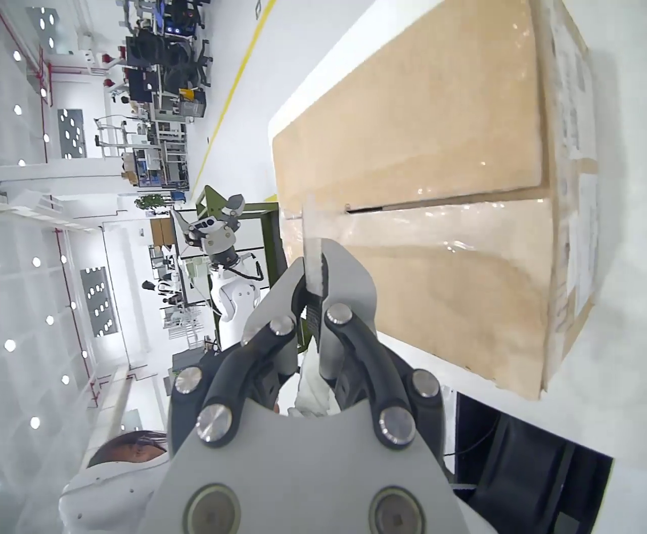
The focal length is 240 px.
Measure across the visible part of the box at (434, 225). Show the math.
True size ≈ 23.8 cm
Endpoints: (434, 7), (434, 354)
Apparent size = 354 - 7 = 347 px
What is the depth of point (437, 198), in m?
0.161
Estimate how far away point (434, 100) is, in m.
0.146
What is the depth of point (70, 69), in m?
4.705
